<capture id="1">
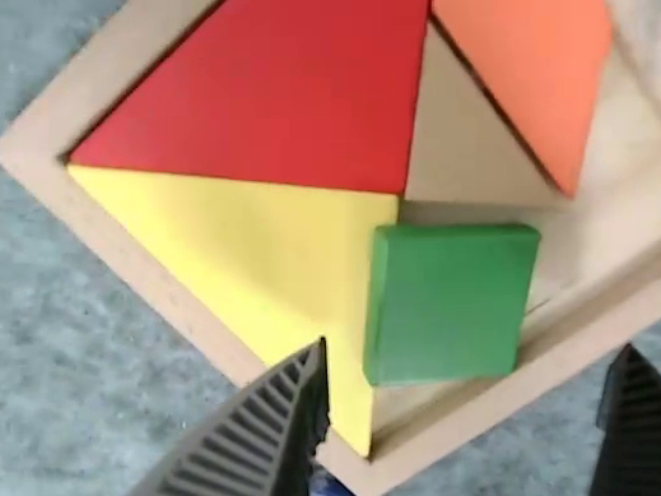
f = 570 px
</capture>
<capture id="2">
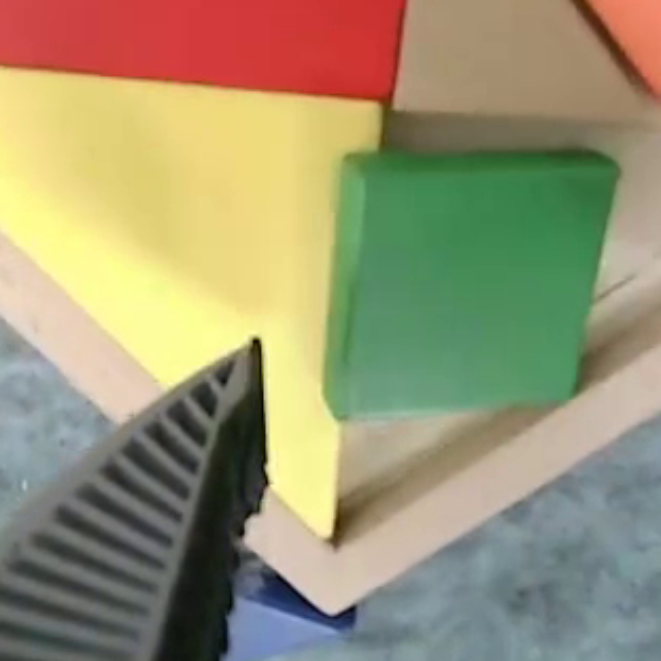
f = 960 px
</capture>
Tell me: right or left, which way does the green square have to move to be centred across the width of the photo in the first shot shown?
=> Left
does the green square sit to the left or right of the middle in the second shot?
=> Right
